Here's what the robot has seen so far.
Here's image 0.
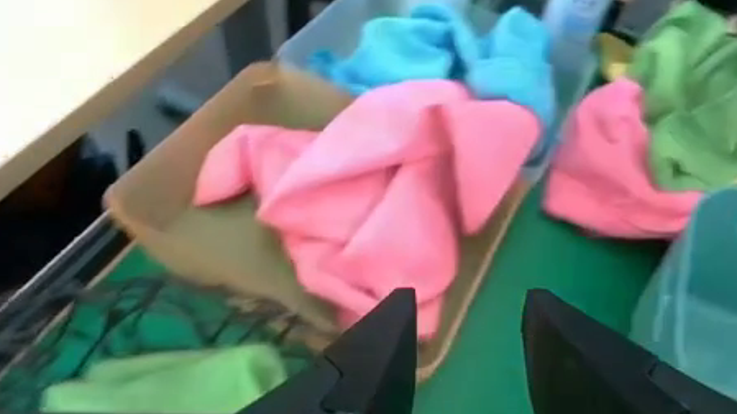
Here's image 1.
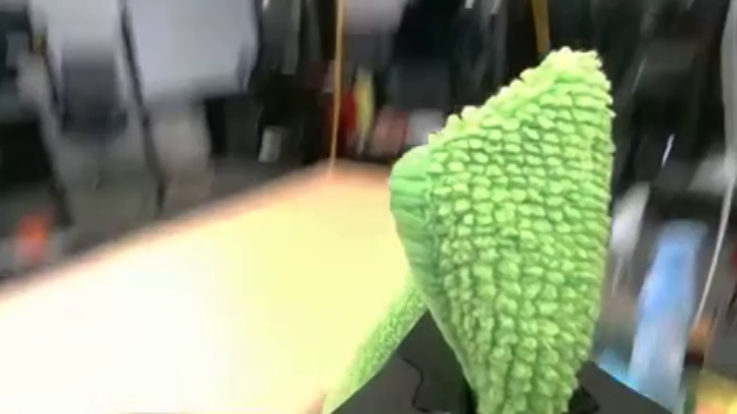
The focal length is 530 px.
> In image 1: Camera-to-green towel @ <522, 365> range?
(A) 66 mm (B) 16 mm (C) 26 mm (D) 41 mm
(A) 66 mm
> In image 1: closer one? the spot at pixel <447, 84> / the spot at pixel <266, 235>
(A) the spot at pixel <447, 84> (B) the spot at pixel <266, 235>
(B) the spot at pixel <266, 235>
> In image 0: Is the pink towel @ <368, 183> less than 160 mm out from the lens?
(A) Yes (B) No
(B) No
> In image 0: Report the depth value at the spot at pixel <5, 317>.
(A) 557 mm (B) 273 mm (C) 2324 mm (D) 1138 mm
(B) 273 mm
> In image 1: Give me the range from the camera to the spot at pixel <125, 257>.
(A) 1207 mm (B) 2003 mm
(A) 1207 mm
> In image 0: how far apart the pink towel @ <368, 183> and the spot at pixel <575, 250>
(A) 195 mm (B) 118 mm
(A) 195 mm
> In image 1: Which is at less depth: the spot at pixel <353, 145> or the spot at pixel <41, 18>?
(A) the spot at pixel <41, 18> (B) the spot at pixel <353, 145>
(B) the spot at pixel <353, 145>
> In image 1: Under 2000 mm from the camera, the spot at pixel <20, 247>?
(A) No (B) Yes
(A) No
